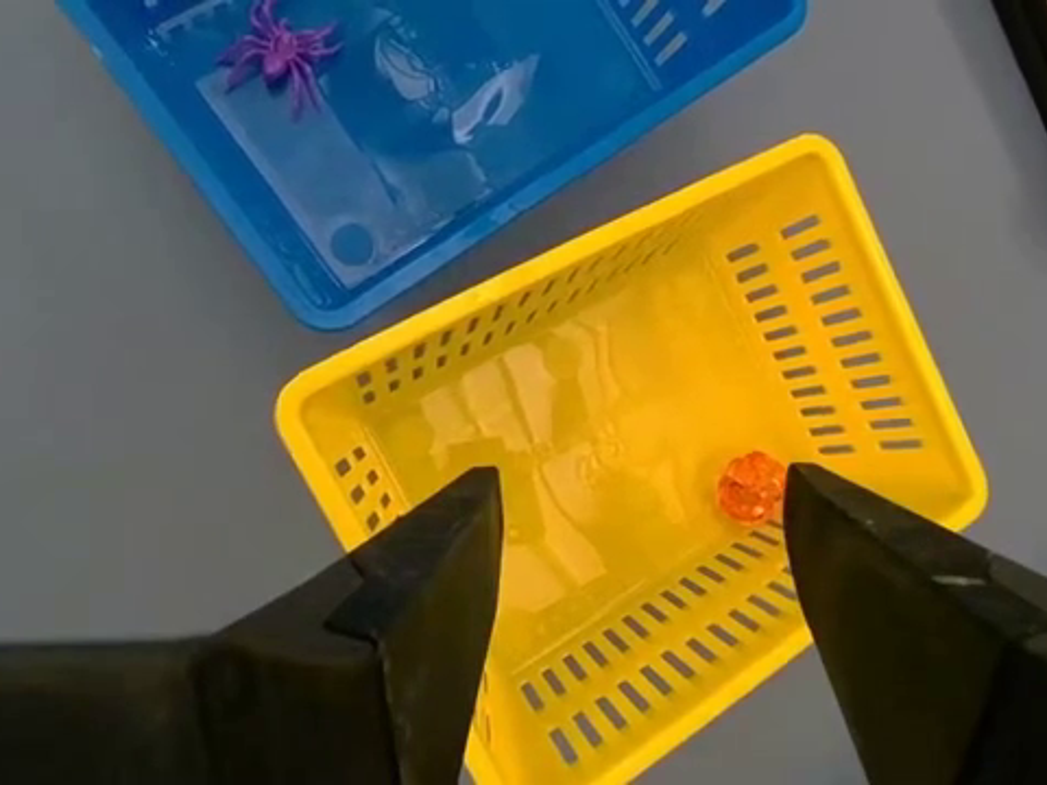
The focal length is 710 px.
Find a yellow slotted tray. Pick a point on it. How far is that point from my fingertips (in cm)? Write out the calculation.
Where the fingertips would meet: pixel (641, 511), depth ≈ 10.9 cm
Yellow slotted tray: pixel (622, 439), depth ≈ 22.2 cm
Forward = object depth − fingertip depth = 22.2 − 10.9 = 11.3 cm
Right of the fingertips ≈ 0.5 cm
Down from the fingertips ≈ -0.3 cm
Straight-line distance = √(forward² + right² + down²) = √(11.3² + 0.5² + (-0.3)²) = 11.3 cm
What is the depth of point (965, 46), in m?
0.271
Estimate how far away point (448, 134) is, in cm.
21.0
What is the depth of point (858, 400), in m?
0.213
